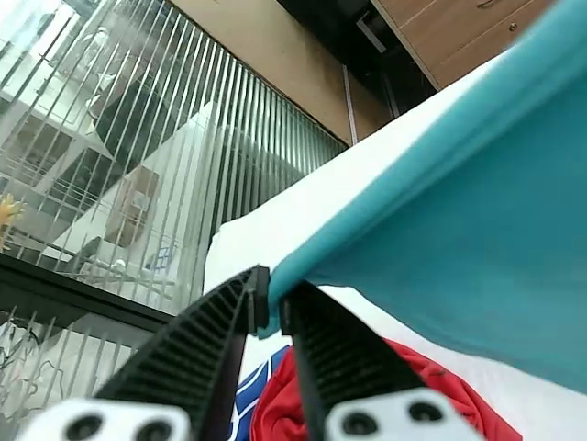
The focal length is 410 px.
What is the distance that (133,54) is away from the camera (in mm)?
962

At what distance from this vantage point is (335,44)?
183.2cm

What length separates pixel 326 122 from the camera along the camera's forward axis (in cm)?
144.9

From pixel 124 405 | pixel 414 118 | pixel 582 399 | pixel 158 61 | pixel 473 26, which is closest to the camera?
pixel 124 405

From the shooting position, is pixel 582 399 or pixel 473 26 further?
pixel 473 26

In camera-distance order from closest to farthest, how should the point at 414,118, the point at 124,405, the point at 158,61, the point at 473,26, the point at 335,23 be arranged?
the point at 124,405 → the point at 414,118 → the point at 158,61 → the point at 473,26 → the point at 335,23

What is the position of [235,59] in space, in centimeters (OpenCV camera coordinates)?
(-17.3, -48.1, 124.1)

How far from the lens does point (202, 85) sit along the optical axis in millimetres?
1093

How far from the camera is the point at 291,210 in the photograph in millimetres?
632

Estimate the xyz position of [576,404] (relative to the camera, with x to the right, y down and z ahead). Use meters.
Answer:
(0.199, 0.129, 0.289)

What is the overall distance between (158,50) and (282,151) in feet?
1.367

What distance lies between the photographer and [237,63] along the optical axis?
1.241 meters

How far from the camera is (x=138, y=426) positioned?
0.072 meters

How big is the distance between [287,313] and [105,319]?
60.8cm

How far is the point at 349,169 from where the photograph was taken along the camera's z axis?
0.582 meters

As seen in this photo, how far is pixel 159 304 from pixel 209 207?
25.1 centimetres

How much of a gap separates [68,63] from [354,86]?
3.992 feet

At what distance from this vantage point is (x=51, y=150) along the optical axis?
2.405 feet

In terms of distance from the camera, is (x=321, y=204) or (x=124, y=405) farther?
(x=321, y=204)

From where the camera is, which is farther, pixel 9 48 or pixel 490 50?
pixel 490 50

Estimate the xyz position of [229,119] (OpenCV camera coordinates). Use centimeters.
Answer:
(-16.9, -26.7, 110.4)

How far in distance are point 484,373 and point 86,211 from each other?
2.179 feet

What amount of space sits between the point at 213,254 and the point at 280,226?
6.29 inches
